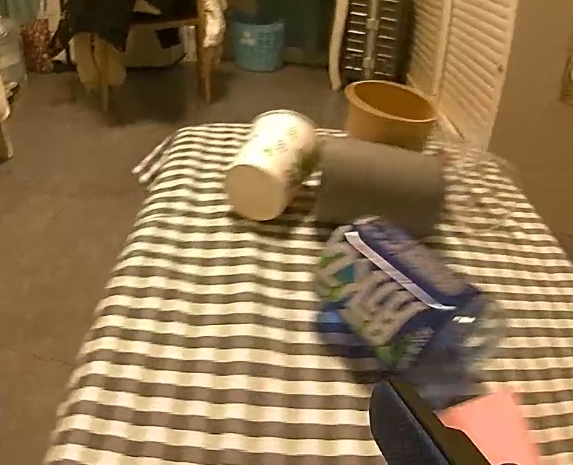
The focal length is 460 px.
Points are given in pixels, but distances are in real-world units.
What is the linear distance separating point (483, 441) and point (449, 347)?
6.0 centimetres

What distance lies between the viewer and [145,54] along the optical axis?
2.227 meters

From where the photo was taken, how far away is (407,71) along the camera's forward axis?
240.3 cm

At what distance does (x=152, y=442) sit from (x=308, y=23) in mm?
2612

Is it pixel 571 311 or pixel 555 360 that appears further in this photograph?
pixel 571 311

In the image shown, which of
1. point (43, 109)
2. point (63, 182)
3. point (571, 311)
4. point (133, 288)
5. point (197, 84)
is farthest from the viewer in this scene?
point (197, 84)

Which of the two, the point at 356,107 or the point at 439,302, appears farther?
the point at 356,107

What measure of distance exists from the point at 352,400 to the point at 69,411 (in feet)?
0.524

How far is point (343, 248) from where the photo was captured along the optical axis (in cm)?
26.4

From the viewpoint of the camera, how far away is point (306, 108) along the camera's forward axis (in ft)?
6.805

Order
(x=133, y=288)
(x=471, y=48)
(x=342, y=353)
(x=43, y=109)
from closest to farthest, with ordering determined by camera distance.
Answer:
(x=342, y=353)
(x=133, y=288)
(x=471, y=48)
(x=43, y=109)

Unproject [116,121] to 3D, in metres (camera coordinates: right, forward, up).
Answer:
(-0.698, 1.782, 0.472)

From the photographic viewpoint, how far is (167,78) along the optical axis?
7.497ft

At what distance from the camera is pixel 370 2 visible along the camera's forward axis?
2.083 meters

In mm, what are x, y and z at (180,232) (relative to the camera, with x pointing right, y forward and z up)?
(-84, 355, 0)

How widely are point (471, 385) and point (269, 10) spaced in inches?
102.40

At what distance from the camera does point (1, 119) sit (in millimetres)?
1336

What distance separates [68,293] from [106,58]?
125.2 cm

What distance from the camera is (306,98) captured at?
7.182 feet

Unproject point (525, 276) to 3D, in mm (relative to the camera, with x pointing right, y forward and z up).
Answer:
(212, 359, -35)

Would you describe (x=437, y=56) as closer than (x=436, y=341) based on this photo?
No

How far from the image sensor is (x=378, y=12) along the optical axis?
83.35 inches

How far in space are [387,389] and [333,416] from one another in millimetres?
145
